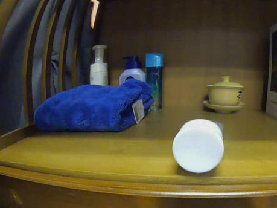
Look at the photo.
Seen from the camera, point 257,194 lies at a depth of 3.9 in.
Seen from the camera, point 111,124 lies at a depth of 10.1 in.
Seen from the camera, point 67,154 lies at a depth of 7.5 in.
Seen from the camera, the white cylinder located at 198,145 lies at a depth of 5.1 in.
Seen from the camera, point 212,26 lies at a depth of 17.4 in.
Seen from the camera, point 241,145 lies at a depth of 6.9 in.
